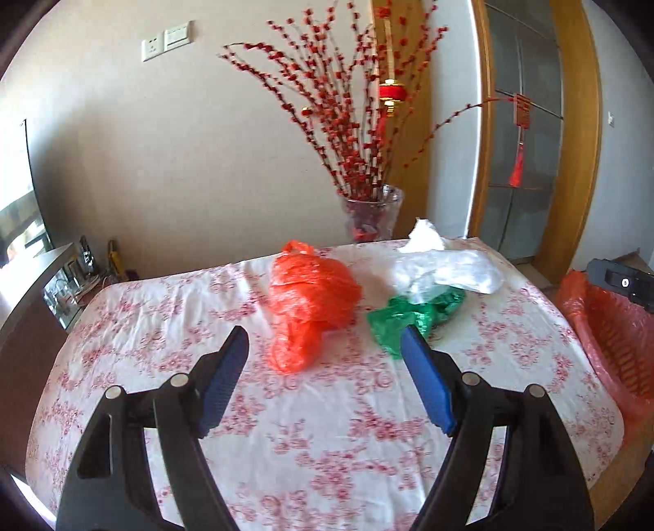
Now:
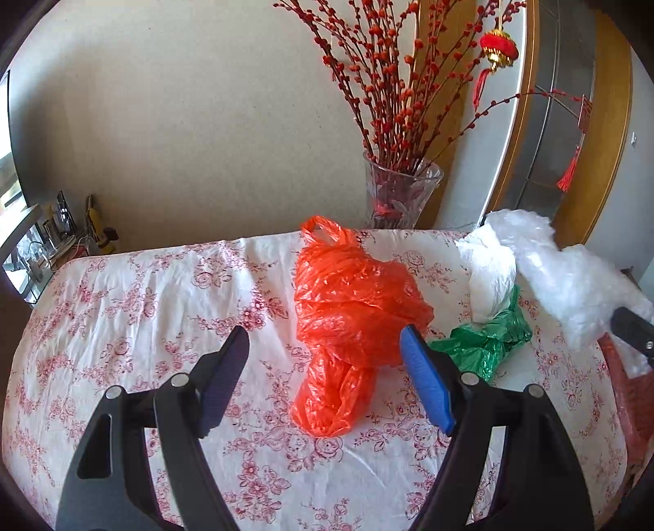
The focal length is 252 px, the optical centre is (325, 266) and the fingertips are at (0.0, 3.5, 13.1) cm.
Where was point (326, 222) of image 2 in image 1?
[298, 243]
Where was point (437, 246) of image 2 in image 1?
[385, 251]
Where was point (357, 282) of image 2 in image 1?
[306, 272]
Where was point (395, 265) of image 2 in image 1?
[331, 260]
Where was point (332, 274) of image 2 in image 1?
[291, 270]
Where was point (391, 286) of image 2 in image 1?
[327, 272]
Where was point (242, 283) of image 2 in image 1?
[242, 288]
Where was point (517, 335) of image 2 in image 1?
[446, 298]
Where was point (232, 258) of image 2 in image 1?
[235, 273]
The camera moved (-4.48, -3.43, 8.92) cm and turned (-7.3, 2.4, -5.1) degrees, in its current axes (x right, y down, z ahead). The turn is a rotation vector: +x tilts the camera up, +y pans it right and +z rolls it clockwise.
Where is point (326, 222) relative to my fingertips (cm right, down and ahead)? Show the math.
Match in image 1: (298, 243)
Lens distortion: small
With the camera's turn undone = (298, 243) rotated by (7.3, -2.4, 5.1) degrees = (290, 207)
Disparity in x = 290 - 326 = -36 px
Pixels from centre = 290 - 325 = -35 px
Depth = (focal length * move right - pixels from centre * move ahead) / disparity = (252 * (-4.48) - (-35) * 8.92) / (-36) = (-1128.96 - (-312.2)) / (-36) = -816.76 / (-36) = 22.7 cm
Right of the camera = (x - centre x) * depth / focal length = (326 - 325) * 22.7 / 252 = 0.1 cm
Down from the camera = (y - centre y) * depth / focal length = (222 - 266) * 22.7 / 252 = -4.0 cm
Offset = (right, down, depth) - fingertips = (0.1, -4.0, 22.7) - (0.0, 3.5, 13.1) = (0.1, -7.5, 9.6) cm
If I closed now, would that point be between the fingertips? no
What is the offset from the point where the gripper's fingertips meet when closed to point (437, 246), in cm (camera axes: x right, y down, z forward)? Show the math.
Match in image 1: (385, 251)
Lens distortion: too large to triangulate
Depth: about 24.1 cm
Right of the camera: about 11.5 cm
Down from the camera: about -2.1 cm
Offset = (right, down, depth) - fingertips = (11.5, -2.1, 24.1) - (0.0, 3.5, 13.1) = (11.5, -5.6, 11.0) cm
If I closed now, would that point be between the fingertips? no
